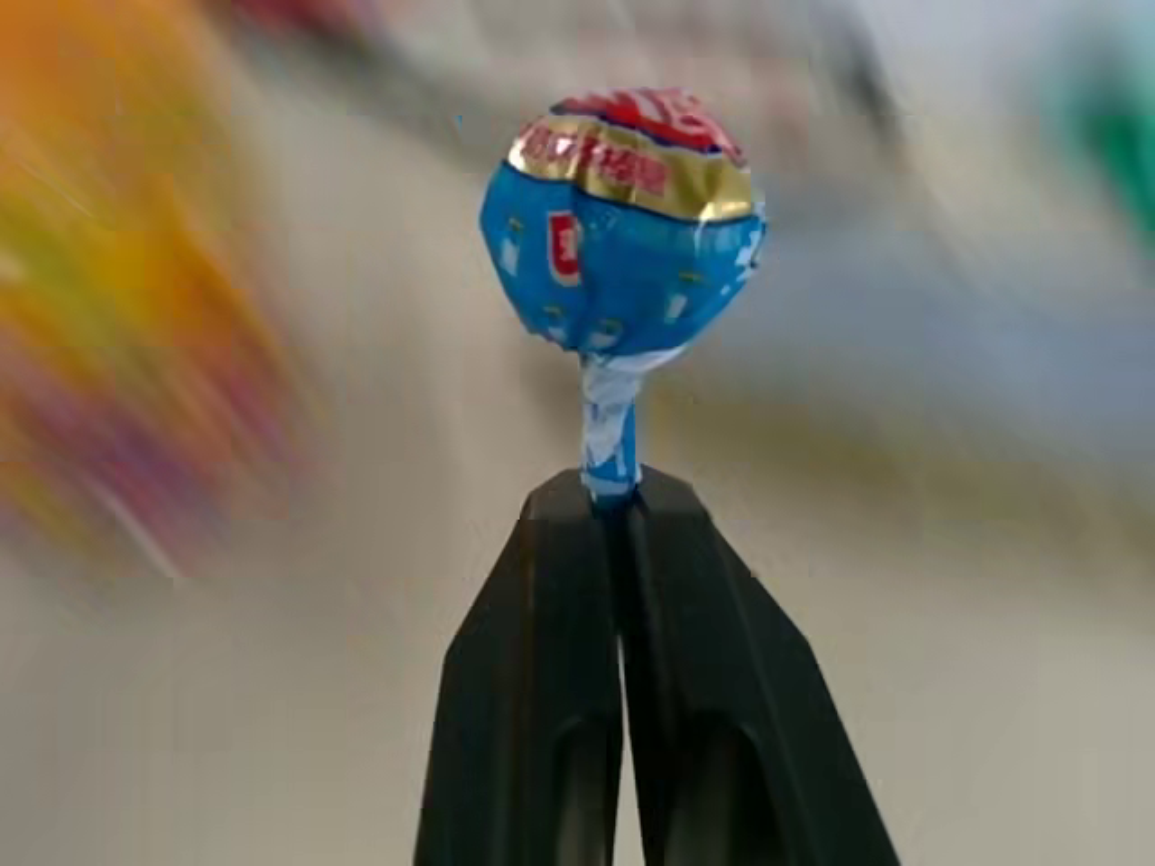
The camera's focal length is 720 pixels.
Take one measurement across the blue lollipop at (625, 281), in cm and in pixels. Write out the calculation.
Actual size ~ 3.1 cm
Endpoints: (525, 325), (764, 220)
Apparent size = sqrt((764 - 525)**2 + (325 - 220)**2) = 261 px
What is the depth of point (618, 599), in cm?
7.7
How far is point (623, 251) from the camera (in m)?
0.078
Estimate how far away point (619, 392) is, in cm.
8.3
